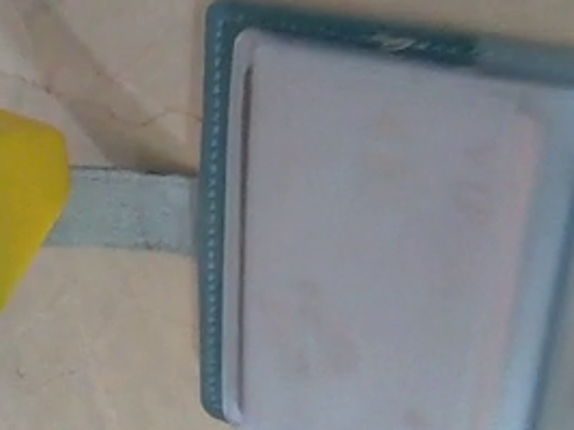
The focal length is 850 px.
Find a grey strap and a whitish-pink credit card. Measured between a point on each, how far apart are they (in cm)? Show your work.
Grey strap: pixel (127, 207), depth ≈ 20.3 cm
Whitish-pink credit card: pixel (390, 282), depth ≈ 16.1 cm
Offset in the image plane ≈ 5.9 cm
Depth offset = 20.3 - 16.1 = 4.2 cm
Distance = sqrt(offset in the image plane^2 + depth offset^2) = sqrt(5.9^2 + 4.2^2) = 7.2 cm
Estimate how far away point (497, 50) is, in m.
0.145
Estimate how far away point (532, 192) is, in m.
0.142
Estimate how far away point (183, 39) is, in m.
0.186
